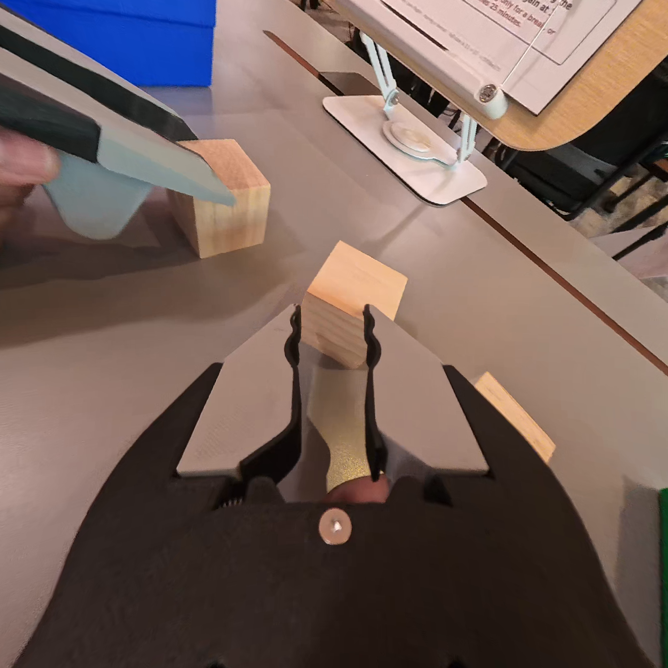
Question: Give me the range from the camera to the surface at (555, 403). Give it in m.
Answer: 0.237m.

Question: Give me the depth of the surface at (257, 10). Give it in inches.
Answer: 18.7in.

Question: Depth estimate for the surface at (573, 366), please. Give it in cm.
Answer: 26.9cm.

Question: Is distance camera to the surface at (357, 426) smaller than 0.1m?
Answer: No.

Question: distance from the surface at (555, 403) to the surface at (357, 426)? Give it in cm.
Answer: 18.4cm.

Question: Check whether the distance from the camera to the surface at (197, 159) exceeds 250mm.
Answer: No.

